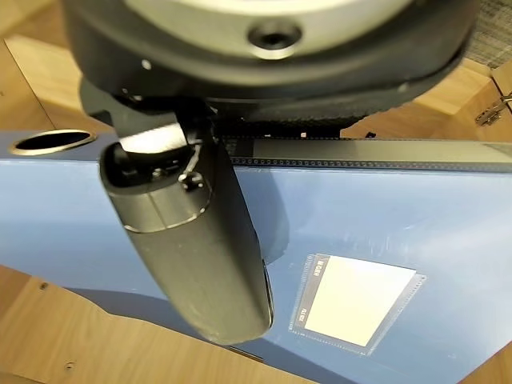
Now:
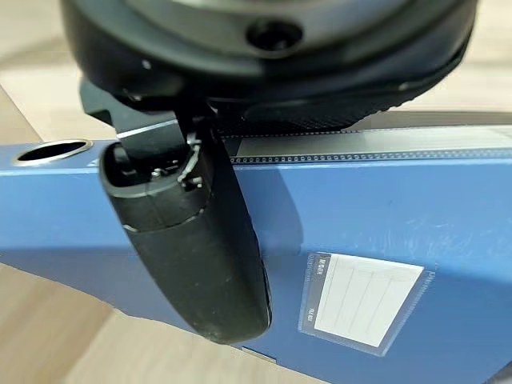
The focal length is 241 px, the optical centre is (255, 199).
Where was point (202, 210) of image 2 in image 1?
on the gripper
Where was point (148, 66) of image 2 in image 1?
on the gripper
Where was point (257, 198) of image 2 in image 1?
moved
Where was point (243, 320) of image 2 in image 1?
on the gripper
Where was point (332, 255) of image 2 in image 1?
moved
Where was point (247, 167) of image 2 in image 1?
moved
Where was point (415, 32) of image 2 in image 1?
on the gripper
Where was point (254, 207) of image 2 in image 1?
moved
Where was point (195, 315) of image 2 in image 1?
on the gripper
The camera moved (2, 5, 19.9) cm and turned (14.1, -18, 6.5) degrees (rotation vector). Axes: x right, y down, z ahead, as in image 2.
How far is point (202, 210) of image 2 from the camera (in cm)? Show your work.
In image 1: it moves with the camera, so can't triangulate
Estimated depth ~ 5.5 cm
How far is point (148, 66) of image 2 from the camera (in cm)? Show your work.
In image 1: it moves with the camera, so can't triangulate
Estimated depth ~ 4.5 cm
